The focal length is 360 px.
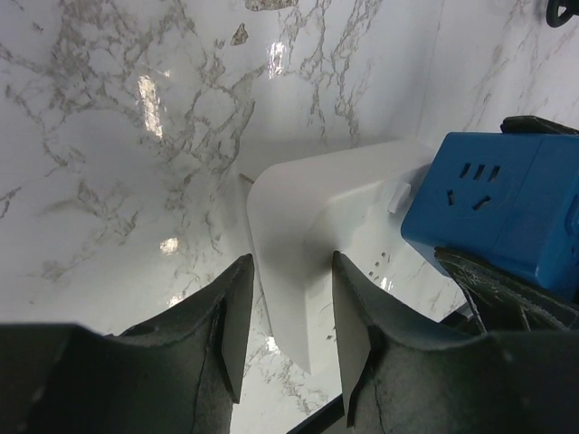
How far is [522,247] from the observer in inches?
5.03

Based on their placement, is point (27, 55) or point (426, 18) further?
point (426, 18)

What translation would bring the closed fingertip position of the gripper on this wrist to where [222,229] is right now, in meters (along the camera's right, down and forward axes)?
(-0.032, -0.014, 0.015)

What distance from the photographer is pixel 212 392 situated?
2.95 inches

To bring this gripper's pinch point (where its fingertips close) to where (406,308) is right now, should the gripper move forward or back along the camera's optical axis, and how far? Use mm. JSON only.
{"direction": "back", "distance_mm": 60}

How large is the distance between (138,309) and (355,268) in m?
0.096

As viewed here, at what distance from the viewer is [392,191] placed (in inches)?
6.09

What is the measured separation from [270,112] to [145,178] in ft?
0.195

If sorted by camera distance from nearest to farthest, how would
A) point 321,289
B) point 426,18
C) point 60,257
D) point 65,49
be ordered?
point 65,49 < point 60,257 < point 321,289 < point 426,18

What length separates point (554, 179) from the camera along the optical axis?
0.427ft

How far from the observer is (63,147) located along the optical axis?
0.112 metres

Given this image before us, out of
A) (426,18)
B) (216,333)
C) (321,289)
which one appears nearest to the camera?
(216,333)

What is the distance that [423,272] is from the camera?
0.324 m

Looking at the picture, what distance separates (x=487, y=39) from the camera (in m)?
0.237

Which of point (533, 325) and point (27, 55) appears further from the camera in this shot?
point (533, 325)

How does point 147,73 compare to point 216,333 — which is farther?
point 147,73

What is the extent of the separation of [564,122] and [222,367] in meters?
0.476

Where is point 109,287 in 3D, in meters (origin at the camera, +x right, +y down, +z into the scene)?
(-0.074, 0.028, 0.141)

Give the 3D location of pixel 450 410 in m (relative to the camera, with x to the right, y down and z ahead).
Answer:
(0.019, 0.024, 0.043)

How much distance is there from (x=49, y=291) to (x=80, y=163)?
4.9cm

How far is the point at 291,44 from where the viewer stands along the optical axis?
14.8 cm

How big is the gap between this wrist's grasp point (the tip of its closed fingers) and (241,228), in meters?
0.035

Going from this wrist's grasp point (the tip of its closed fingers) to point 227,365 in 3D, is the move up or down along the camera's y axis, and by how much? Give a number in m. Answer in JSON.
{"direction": "down", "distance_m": 0.019}

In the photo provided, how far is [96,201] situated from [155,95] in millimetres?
43

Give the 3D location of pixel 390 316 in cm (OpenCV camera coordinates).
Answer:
(2.3, 2.3, 8.4)

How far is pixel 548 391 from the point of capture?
30mm

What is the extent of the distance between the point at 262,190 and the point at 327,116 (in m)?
0.061
